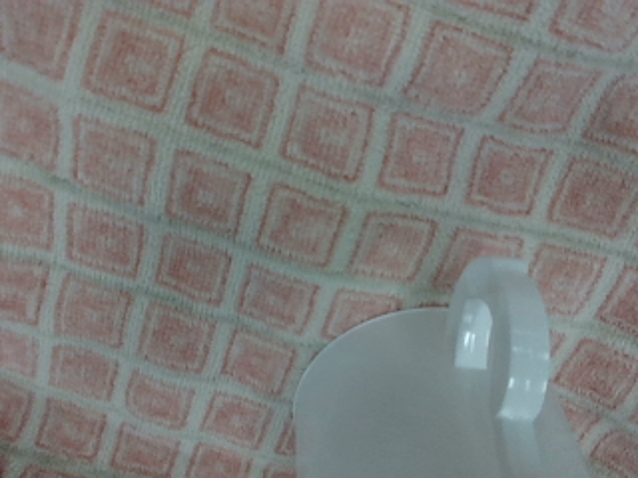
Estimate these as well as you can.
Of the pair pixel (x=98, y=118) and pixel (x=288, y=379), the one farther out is pixel (x=288, y=379).
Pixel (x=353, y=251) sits 14 centimeters from the camera.
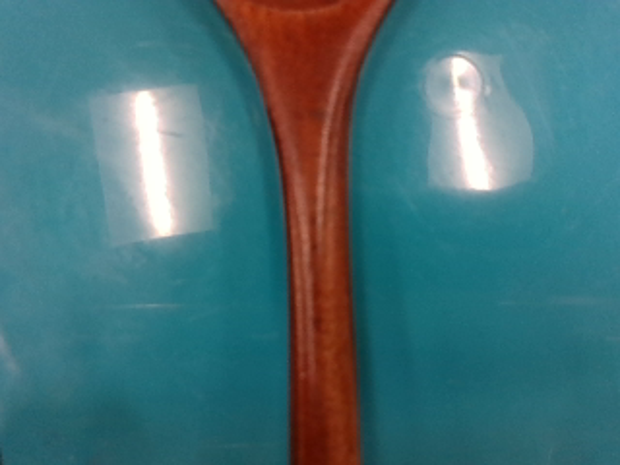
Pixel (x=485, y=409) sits 9 centimeters from the camera.
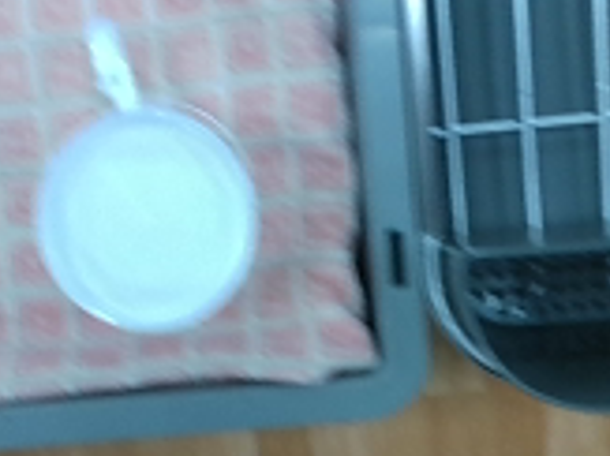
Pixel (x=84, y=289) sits 34 centimeters from the camera.
